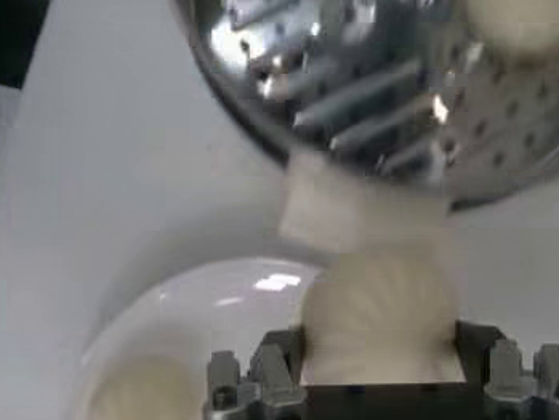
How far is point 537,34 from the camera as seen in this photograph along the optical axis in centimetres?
28.9

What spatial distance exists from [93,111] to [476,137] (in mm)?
329

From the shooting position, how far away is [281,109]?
32.5cm

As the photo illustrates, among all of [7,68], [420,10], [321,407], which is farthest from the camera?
[7,68]

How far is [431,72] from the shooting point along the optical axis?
0.321 meters

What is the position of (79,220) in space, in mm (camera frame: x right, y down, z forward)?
(-166, 9, 479)

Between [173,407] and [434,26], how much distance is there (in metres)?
0.359

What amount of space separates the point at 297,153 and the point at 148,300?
23.1 cm

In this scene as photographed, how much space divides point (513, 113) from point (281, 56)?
148mm

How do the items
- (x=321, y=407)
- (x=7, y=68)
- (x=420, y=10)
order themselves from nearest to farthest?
1. (x=321, y=407)
2. (x=420, y=10)
3. (x=7, y=68)

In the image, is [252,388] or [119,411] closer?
[252,388]

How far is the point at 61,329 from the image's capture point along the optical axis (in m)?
0.471

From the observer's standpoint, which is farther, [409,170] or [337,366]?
[409,170]

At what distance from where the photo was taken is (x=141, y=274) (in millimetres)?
472

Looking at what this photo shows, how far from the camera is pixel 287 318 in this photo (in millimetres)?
452

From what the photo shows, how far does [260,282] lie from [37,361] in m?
0.195

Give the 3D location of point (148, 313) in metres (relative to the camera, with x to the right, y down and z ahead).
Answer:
(-0.103, 0.083, 0.446)

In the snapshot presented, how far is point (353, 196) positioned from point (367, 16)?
0.129 metres

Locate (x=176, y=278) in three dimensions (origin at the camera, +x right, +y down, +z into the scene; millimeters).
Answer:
(-80, 55, 443)

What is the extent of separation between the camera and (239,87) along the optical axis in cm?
32.7

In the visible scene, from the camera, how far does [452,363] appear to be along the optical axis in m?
0.219

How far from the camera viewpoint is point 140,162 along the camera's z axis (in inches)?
18.93

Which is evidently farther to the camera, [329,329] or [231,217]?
[231,217]
